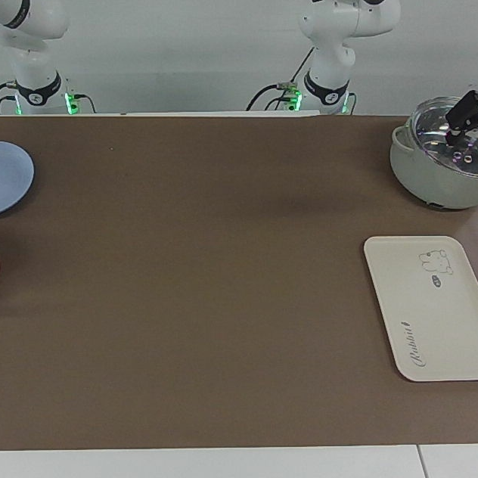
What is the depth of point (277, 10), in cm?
169.0
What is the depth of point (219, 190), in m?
1.107
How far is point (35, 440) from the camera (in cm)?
78.6
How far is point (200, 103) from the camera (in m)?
2.039
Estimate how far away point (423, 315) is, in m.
0.925
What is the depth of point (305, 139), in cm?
121.0
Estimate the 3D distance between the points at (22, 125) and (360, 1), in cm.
89.6
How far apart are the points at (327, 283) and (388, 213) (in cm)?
24.6
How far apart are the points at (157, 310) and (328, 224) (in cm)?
43.5
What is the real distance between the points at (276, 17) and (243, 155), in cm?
80.5
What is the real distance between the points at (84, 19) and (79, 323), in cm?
120.4
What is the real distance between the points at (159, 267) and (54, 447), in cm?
38.0
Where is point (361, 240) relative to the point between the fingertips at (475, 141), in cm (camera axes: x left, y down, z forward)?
7.7, 18.1, 28.0
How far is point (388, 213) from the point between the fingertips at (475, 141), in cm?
35.0
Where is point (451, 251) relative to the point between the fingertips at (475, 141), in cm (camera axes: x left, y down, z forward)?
-11.9, 20.3, 27.3
